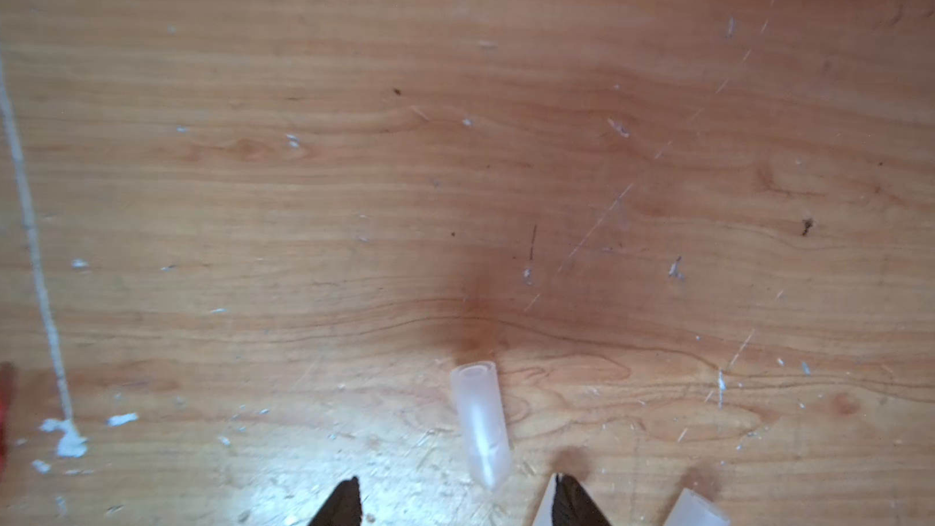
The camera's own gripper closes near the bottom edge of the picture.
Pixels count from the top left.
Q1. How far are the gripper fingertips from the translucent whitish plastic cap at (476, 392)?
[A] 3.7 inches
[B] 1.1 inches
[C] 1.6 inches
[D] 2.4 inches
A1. [C]

